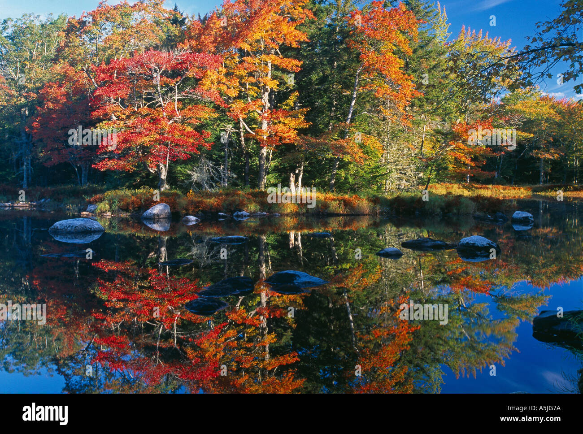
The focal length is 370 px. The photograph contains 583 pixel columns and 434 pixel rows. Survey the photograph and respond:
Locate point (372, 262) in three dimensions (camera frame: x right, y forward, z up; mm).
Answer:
(1807, 8297, -1006)

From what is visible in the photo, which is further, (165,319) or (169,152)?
(169,152)

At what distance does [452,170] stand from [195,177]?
69.3 feet

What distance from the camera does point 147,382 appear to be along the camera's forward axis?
3.34 meters

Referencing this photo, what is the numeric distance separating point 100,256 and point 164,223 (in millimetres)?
8292

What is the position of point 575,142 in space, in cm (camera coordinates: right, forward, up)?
(2759, 3609, 721)

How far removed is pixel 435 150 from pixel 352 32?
11823 millimetres

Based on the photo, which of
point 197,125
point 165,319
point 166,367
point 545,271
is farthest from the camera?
point 197,125

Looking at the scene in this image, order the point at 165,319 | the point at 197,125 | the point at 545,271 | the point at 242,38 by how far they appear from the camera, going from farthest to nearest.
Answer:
the point at 197,125
the point at 242,38
the point at 545,271
the point at 165,319

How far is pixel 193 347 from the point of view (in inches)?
157

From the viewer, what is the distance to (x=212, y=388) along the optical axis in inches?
129

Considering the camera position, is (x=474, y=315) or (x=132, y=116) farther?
(x=132, y=116)

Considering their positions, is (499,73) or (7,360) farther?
(499,73)

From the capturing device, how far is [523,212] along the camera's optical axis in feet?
56.3

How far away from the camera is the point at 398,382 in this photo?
11.1ft

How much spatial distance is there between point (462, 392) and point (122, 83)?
22491 millimetres

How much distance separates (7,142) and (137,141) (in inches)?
909

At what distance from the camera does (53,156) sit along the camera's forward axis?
28.9 m

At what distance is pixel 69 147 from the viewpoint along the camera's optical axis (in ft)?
101

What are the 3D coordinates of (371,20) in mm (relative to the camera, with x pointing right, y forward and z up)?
(4361, 20250, 10689)

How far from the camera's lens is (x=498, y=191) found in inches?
1296

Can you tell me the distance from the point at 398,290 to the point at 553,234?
9.81m

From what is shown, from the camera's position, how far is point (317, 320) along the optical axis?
15.7ft
